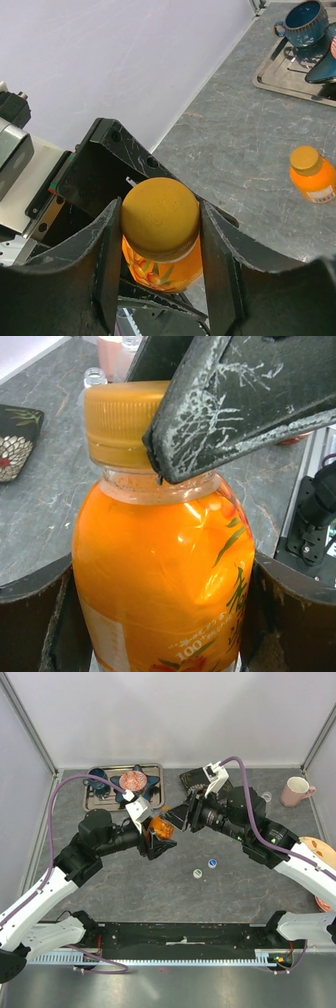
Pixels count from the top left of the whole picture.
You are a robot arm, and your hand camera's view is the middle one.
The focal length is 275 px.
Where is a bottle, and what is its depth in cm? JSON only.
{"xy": [159, 567], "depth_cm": 7.1}
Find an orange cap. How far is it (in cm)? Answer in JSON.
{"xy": [122, 416], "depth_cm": 6.2}
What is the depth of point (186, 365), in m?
0.06
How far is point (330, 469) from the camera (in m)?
0.44
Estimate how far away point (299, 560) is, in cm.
49.8
